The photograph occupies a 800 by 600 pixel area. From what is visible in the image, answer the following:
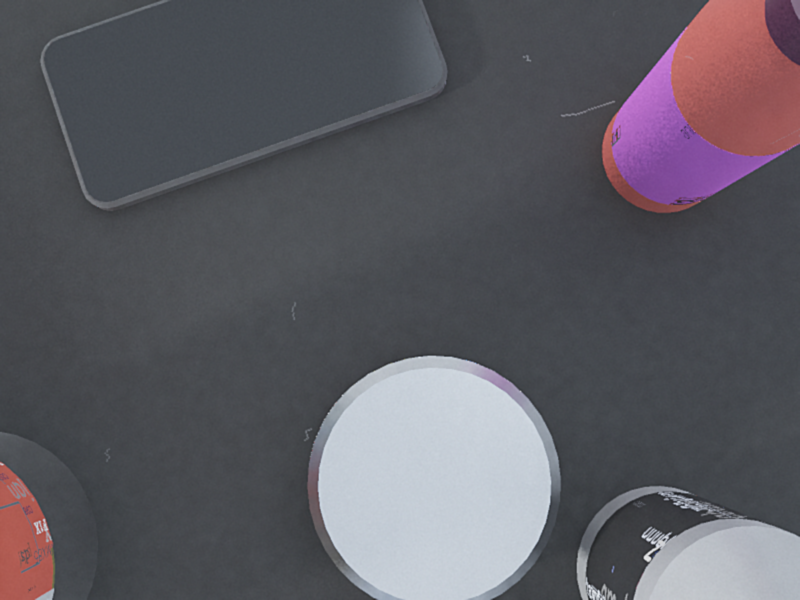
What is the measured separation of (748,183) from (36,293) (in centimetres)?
27.4

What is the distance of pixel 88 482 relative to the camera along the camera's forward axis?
1.048ft

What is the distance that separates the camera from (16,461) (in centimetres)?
29.0

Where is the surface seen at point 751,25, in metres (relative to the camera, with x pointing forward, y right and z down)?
(0.211, 0.086, -0.067)

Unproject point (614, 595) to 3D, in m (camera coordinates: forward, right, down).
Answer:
(0.262, 0.065, 0.090)

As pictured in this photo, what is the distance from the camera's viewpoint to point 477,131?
1.088 ft

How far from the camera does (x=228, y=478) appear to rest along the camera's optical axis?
320 millimetres

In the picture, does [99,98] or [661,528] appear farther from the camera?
[99,98]

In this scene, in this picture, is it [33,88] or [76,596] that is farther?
[33,88]

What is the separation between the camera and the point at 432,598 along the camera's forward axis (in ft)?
0.924

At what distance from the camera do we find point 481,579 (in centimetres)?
28.2

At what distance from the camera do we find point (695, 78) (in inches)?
9.09

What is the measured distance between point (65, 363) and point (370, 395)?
0.399 feet

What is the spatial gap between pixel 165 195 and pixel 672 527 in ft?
0.704

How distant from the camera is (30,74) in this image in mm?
334

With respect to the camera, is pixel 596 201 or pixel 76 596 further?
pixel 596 201

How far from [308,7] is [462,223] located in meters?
0.101
